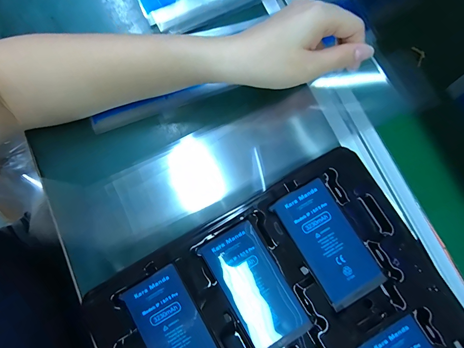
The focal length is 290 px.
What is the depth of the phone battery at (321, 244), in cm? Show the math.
Opposite edges: (294, 190), (362, 297)
Real size ≈ 9.1 cm
Apparent size = √((362 − 294)² + (297 − 190)²) = 127 px
Depth = focal length × real size / apparent size = 290 × 9.1 / 127 = 20.8 cm
